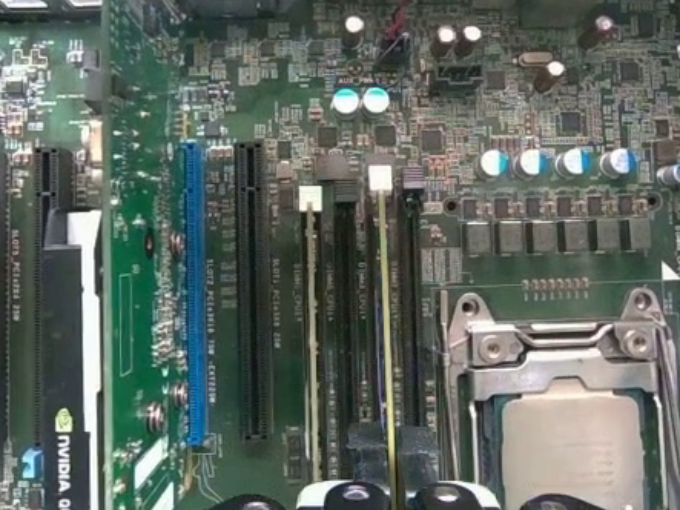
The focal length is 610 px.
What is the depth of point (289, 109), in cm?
19.6
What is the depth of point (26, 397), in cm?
18.6
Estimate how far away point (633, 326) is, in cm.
19.1
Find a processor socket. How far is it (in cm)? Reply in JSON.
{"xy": [568, 426], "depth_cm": 18.6}
